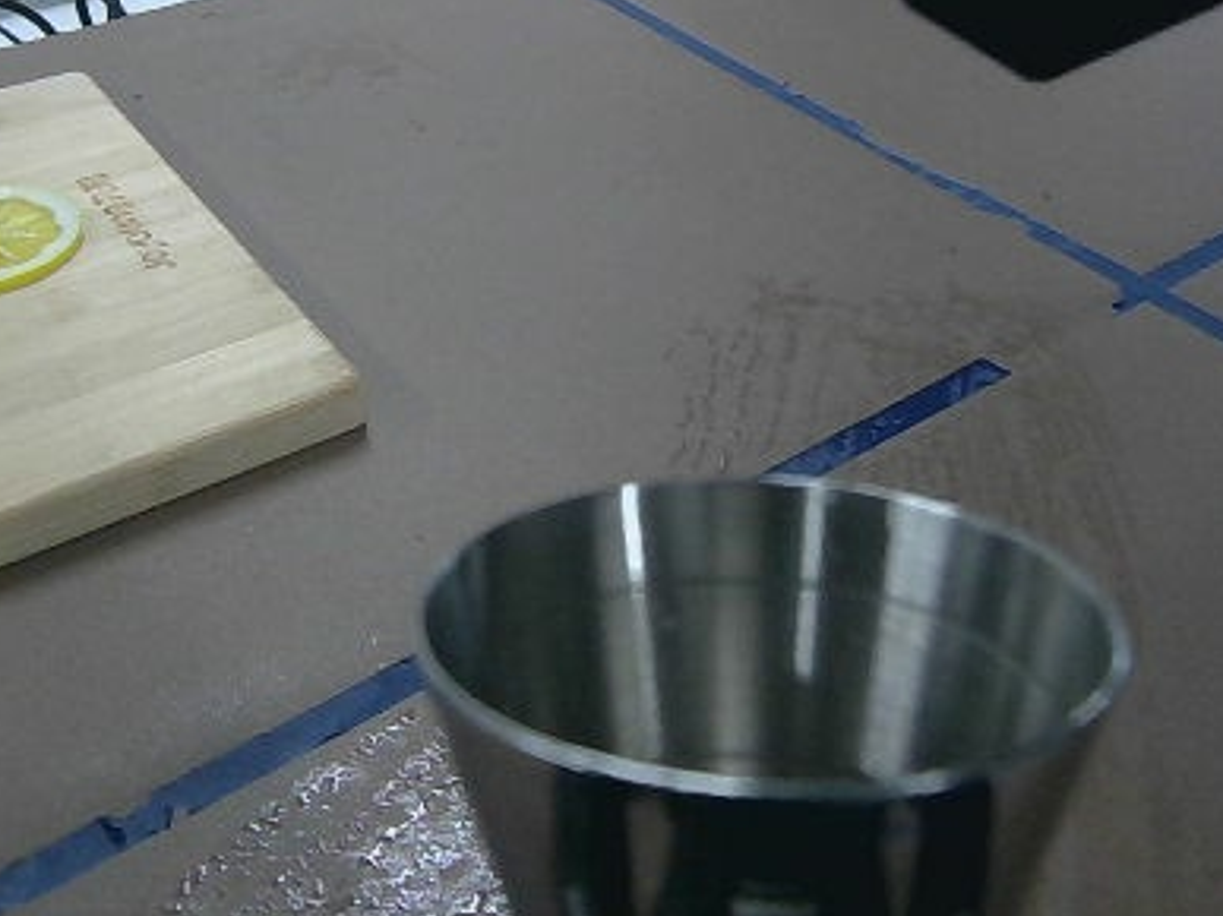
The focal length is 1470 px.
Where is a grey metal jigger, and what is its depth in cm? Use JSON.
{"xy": [772, 721], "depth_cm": 13.3}
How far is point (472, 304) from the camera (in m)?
0.466
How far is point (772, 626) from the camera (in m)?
0.133
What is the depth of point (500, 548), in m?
0.119
